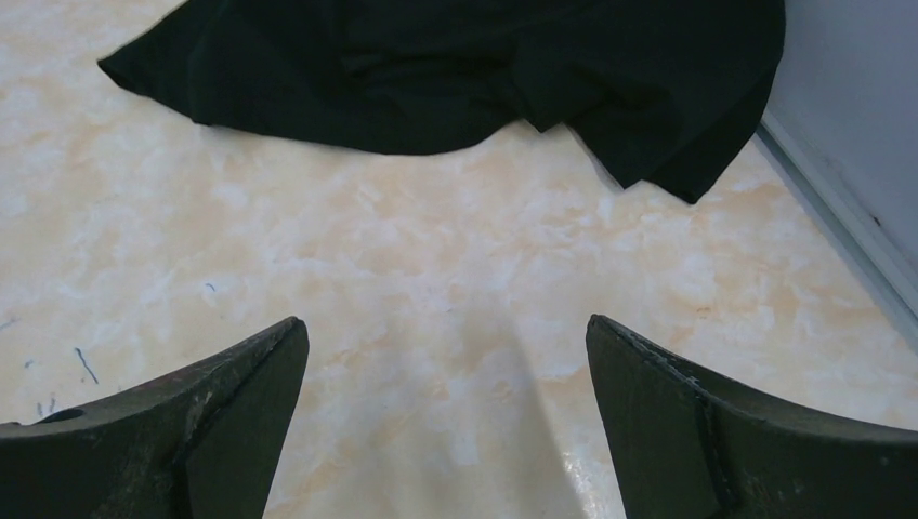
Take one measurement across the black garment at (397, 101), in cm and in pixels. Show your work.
Actual size: about 36.6 cm
Edge pixels: (160, 101), (765, 101)
Size in pixels = 765 - 160 = 605 px
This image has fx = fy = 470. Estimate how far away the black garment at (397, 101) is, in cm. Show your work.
Distance = focal length * actual size / size in pixels = 470 * 36.6 / 605 = 28.4 cm
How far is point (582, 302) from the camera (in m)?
0.229
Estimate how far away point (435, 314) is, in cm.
22.9
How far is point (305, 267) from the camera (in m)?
0.243
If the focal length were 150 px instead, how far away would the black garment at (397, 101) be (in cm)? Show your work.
Distance = focal length * actual size / size in pixels = 150 * 36.6 / 605 = 9.1 cm
